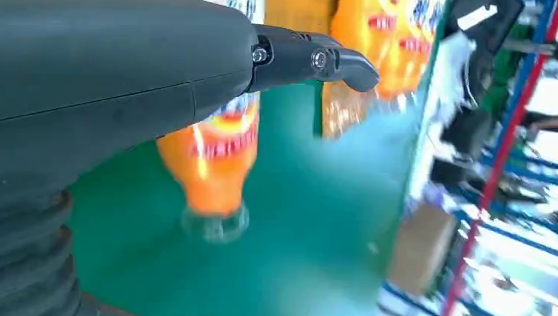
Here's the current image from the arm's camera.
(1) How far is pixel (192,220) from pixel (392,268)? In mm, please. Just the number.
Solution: 814
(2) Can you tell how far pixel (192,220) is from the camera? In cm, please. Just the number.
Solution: 33.7
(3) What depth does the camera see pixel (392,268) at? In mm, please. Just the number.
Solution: 968
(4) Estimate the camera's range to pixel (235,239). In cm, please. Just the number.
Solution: 39.8
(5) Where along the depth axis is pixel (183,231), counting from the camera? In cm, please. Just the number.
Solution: 33.2
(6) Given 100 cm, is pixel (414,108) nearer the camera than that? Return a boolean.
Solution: true
